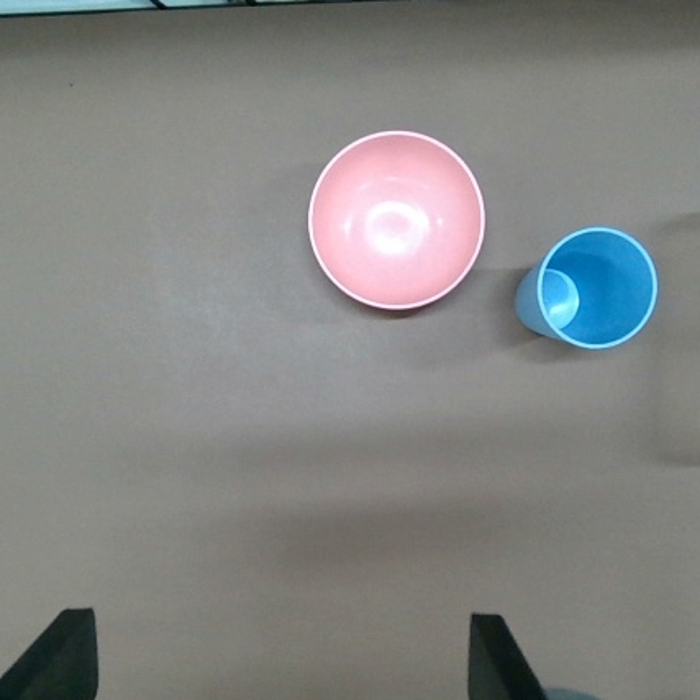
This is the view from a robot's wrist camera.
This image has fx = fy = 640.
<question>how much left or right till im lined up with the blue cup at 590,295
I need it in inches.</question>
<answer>8.9 inches right</answer>
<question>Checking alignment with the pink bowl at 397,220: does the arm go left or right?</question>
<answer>Right</answer>
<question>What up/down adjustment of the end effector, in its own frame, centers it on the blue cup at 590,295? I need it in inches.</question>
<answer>3.9 inches up</answer>
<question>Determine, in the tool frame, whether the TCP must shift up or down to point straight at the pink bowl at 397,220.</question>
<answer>Up</answer>
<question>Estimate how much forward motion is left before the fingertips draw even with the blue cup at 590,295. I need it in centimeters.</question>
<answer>36.1 centimeters</answer>
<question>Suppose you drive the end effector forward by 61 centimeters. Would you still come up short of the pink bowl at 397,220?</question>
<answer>Nope</answer>
